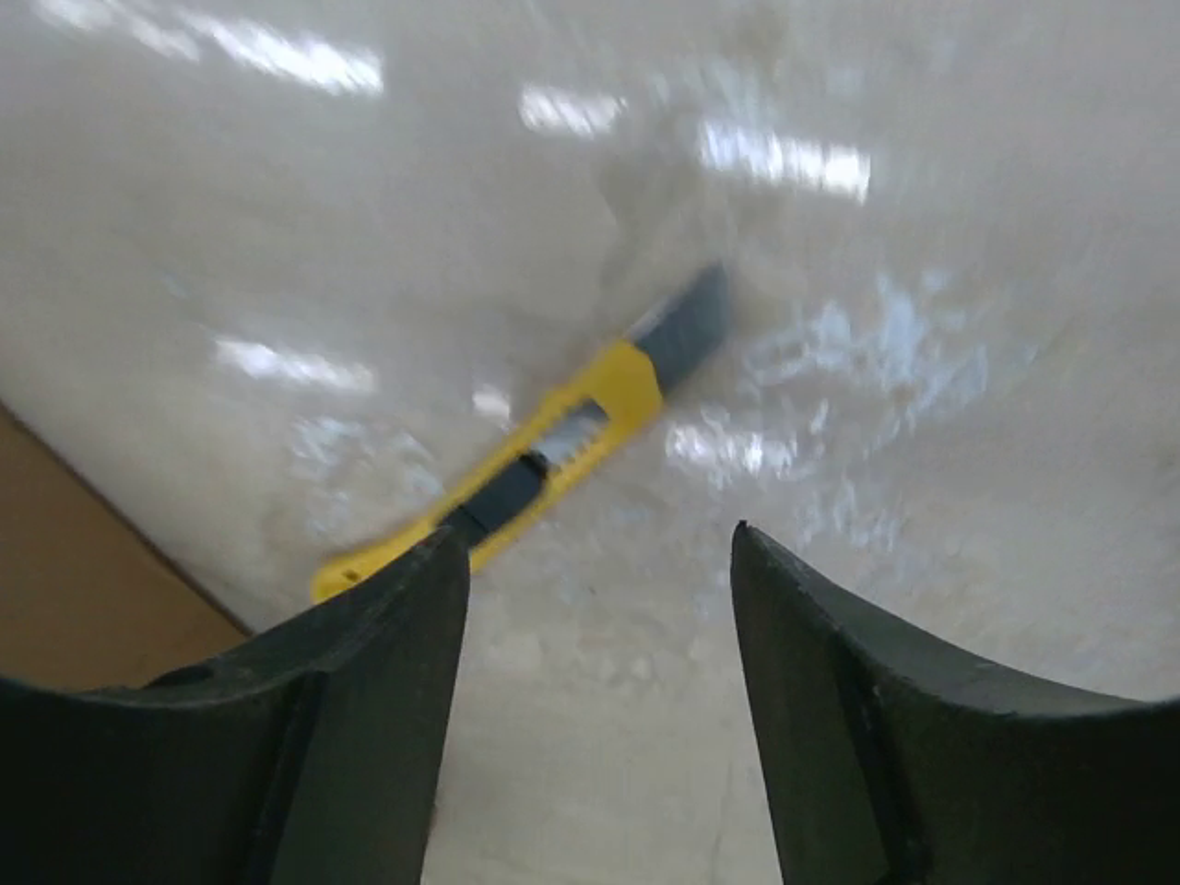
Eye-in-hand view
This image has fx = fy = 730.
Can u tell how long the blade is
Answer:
Approx. 27 millimeters
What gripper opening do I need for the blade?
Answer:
Approx. 18 millimeters
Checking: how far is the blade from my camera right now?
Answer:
Approx. 192 millimeters
